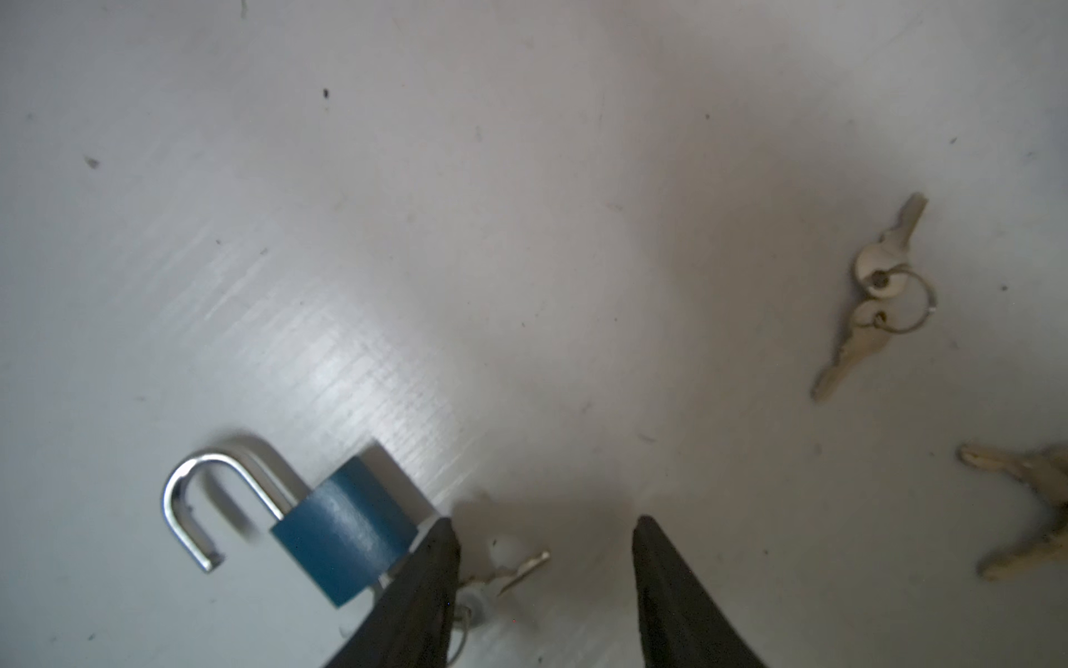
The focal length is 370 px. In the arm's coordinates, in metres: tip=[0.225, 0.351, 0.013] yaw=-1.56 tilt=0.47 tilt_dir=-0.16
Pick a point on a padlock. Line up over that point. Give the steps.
Padlock: at (346, 532)
Going straight down, the gripper lands at: (541, 527)
Gap right in the picture ≈ -0.046 m
Gap up in the picture ≈ 0.006 m
Picture right, in the arm's axes = (cos(yaw), sin(yaw)) = (cos(-1.56), sin(-1.56)) = (0.011, -1.000)
Picture up, in the arm's axes = (-sin(yaw), cos(yaw)) = (1.000, 0.011)
Move = gap right * picture right + gap up * picture up = -0.046 * (0.011, -1.000) + 0.006 * (1.000, 0.011) = (0.005, 0.046) m
Target = tip + move = (0.225, 0.351) + (0.005, 0.046) = (0.230, 0.397) m
Length of the move = sqrt(0.005^2 + 0.046^2) = 0.046 m
Lined up before moving (within 0.02 m)? 0.046 >= 0.02, so no
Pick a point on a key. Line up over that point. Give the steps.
Key: at (865, 339)
Going straight down, the gripper lands at: (541, 527)
Gap right in the picture ≈ 0.089 m
Gap up in the picture ≈ 0.047 m
Picture right, in the arm's axes = (cos(yaw), sin(yaw)) = (cos(-1.56), sin(-1.56)) = (0.011, -1.000)
Picture up, in the arm's axes = (-sin(yaw), cos(yaw)) = (1.000, 0.011)
Move = gap right * picture right + gap up * picture up = 0.089 * (0.011, -1.000) + 0.047 * (1.000, 0.011) = (0.048, -0.088) m
Target = tip + move = (0.225, 0.351) + (0.048, -0.088) = (0.273, 0.263) m
Length of the move = sqrt(0.048^2 + (-0.088)^2) = 0.100 m
Lined up before moving (within 0.02 m)? 0.100 >= 0.02, so no
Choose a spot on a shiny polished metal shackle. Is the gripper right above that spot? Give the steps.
Shiny polished metal shackle: at (231, 455)
Going straight down, the gripper lands at: (541, 527)
Gap right in the picture ≈ -0.077 m
Gap up in the picture ≈ 0.021 m
Picture right, in the arm's axes = (cos(yaw), sin(yaw)) = (cos(-1.56), sin(-1.56)) = (0.011, -1.000)
Picture up, in the arm's axes = (-sin(yaw), cos(yaw)) = (1.000, 0.011)
Move = gap right * picture right + gap up * picture up = -0.077 * (0.011, -1.000) + 0.021 * (1.000, 0.011) = (0.020, 0.077) m
Target = tip + move = (0.225, 0.351) + (0.020, 0.077) = (0.245, 0.428) m
Length of the move = sqrt(0.020^2 + 0.077^2) = 0.080 m
Lined up (within 0.02 m)? 0.080 >= 0.02, so no
